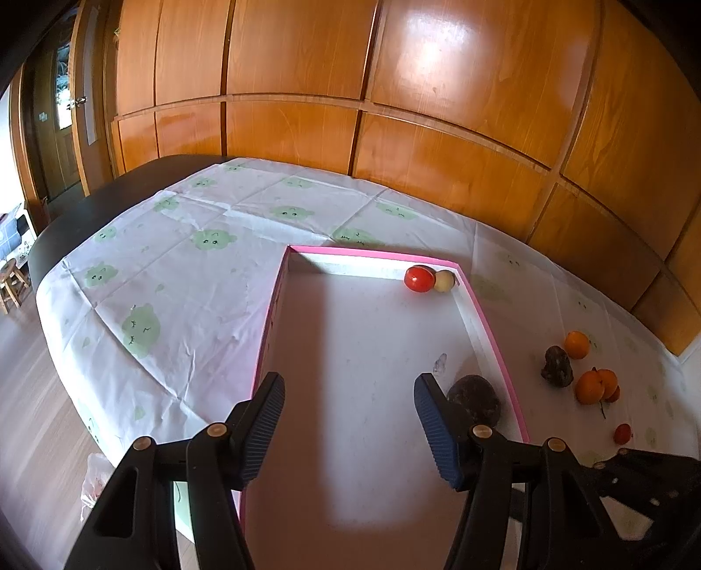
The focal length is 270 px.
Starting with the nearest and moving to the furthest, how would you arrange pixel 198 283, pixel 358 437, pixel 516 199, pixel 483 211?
pixel 358 437
pixel 198 283
pixel 516 199
pixel 483 211

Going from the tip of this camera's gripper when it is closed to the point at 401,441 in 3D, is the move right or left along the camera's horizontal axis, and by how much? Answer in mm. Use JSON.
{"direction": "right", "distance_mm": 37}

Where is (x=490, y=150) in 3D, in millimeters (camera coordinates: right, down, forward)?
(250, -274, 369)

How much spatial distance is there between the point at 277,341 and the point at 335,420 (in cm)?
7.8

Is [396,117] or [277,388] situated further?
[396,117]

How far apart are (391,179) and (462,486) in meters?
0.526

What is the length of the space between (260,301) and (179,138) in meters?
0.760

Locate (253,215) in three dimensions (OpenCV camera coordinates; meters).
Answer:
(-0.134, -0.125, 0.345)

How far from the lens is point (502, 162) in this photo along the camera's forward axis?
37.2cm

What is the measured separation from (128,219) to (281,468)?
0.448 metres

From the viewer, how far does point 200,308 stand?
0.225m

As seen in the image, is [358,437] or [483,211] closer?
[358,437]

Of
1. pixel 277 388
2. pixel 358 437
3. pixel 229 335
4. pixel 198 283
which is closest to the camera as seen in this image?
pixel 277 388

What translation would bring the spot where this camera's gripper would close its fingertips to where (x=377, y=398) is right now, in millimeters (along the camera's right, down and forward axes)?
(21, 33, 57)

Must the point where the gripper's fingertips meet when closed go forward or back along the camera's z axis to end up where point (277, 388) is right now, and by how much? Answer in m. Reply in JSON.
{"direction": "back", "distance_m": 0.026}

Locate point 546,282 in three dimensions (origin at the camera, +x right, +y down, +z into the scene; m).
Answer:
(0.328, -0.038, 0.354)

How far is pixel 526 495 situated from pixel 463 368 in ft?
0.546

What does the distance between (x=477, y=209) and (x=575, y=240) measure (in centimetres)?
22.4

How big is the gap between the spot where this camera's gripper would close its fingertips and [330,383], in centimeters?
6.5

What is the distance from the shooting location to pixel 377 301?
0.841ft

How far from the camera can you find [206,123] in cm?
53.2

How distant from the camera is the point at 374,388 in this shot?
193mm

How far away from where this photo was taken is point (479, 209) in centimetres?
44.9

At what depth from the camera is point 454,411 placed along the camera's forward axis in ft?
0.274

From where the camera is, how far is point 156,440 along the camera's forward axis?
5.29 inches

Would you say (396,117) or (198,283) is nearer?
(198,283)

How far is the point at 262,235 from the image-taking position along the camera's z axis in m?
0.315
